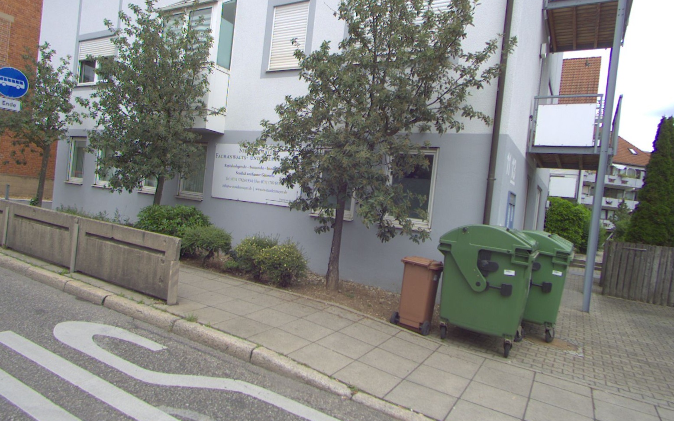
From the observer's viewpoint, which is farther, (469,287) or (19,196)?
(19,196)

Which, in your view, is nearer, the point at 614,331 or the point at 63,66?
the point at 614,331

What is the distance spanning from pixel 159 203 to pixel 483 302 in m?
6.93

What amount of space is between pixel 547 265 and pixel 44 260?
24.6ft

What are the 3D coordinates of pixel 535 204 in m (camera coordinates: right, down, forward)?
(5.26, -0.16, 11.55)

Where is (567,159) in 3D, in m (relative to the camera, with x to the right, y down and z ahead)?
(5.27, -1.14, 10.03)

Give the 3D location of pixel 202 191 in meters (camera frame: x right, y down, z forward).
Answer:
(-3.37, -0.45, 10.55)

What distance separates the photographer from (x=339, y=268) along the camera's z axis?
6961 millimetres

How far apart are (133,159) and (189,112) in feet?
5.27

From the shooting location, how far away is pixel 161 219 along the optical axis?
781 centimetres

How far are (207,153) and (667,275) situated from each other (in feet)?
35.7

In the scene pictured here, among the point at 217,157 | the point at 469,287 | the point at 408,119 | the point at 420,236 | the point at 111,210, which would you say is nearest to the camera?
the point at 469,287

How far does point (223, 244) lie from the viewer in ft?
23.6

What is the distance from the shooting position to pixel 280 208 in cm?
887

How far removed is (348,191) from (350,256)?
6.17 ft

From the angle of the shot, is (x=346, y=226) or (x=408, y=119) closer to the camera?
(x=408, y=119)

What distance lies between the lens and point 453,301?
203 inches

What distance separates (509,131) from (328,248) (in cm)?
373

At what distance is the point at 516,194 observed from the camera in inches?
308

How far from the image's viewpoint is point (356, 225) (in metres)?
7.99

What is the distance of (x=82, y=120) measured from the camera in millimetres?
12588

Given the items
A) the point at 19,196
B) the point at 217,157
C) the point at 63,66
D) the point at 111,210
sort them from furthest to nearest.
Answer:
the point at 19,196, the point at 63,66, the point at 111,210, the point at 217,157

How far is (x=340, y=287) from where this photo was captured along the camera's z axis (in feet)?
24.4
